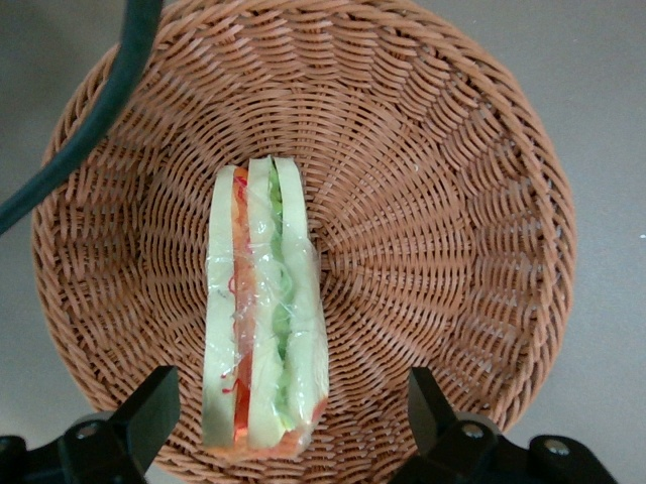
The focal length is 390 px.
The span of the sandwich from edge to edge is 2.0 in.
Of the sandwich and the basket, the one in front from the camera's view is the sandwich.
